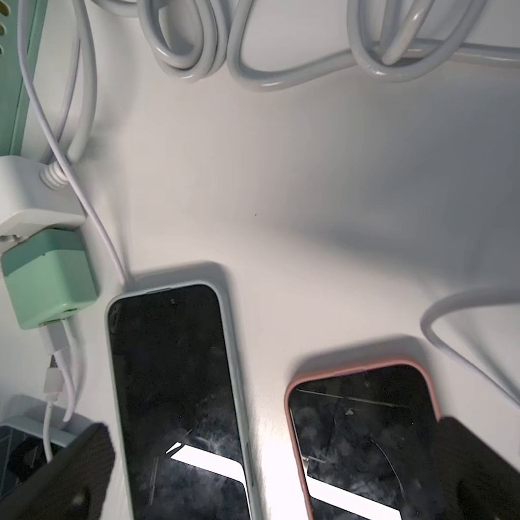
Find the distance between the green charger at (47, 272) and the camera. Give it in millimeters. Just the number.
185
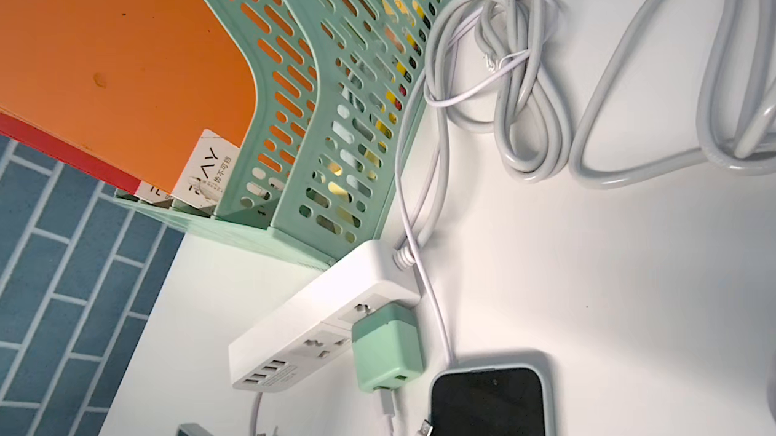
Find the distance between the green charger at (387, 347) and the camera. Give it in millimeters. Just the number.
258
